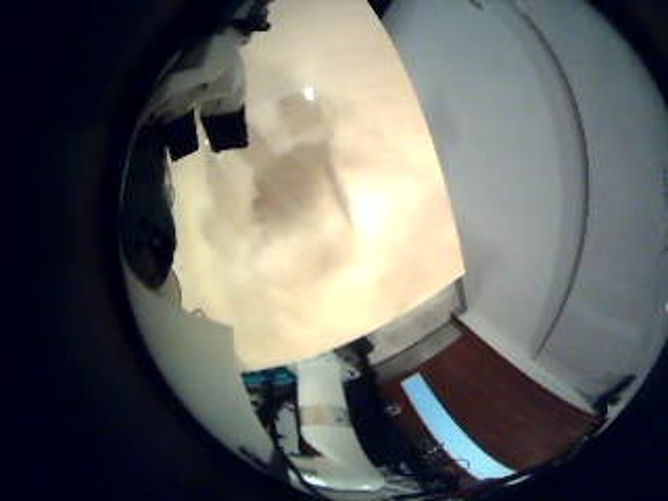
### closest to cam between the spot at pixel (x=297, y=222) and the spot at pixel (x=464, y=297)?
The spot at pixel (x=297, y=222) is closer to the camera.

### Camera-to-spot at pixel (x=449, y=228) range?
Somewhere near 0.261 meters.

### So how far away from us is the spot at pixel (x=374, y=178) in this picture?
It's roughly 0.198 meters from the lens.

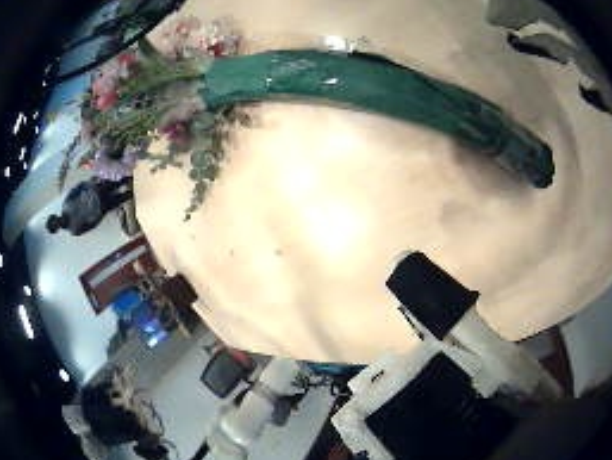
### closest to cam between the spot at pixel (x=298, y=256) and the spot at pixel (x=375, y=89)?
The spot at pixel (x=375, y=89) is closer to the camera.

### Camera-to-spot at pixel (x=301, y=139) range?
Somewhere near 0.155 meters.

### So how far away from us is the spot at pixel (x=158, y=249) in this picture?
It's roughly 0.615 meters from the lens.

